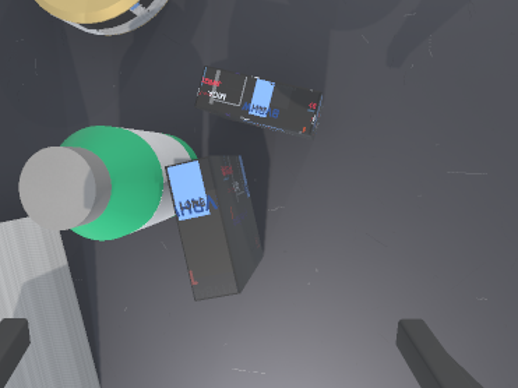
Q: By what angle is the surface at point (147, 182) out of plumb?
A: Approximately 25 deg
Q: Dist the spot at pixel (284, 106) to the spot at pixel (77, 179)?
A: Approximately 8.7 cm
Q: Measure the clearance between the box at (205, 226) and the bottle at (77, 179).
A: Approximately 0.4 cm
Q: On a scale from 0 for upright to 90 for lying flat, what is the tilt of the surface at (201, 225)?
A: Approximately 90 deg
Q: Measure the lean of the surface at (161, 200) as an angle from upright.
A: Approximately 0 deg
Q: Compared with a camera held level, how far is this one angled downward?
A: Approximately 81 deg
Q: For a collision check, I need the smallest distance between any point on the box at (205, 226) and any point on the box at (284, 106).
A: Approximately 1.8 cm
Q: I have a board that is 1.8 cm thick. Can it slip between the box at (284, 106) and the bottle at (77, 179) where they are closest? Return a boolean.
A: True
